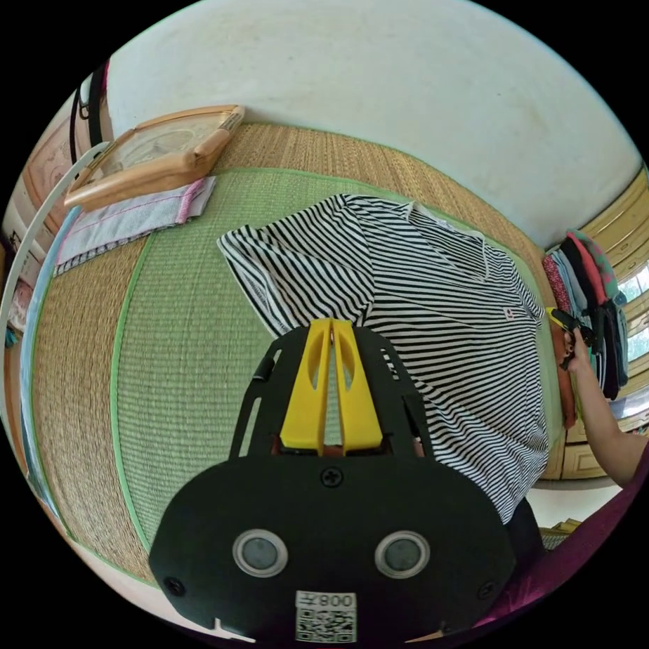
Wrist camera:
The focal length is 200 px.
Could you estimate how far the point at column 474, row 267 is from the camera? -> Roughly 41 centimeters.
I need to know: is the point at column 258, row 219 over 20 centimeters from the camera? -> Yes
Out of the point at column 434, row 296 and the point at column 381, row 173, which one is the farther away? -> Farther: the point at column 381, row 173
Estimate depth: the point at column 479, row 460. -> Looks like 24 centimeters.
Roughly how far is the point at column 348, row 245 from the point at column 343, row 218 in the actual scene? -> That's roughly 6 centimeters.
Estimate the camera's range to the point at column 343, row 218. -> That's 32 centimeters.
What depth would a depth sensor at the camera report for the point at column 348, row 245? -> About 30 centimeters from the camera.
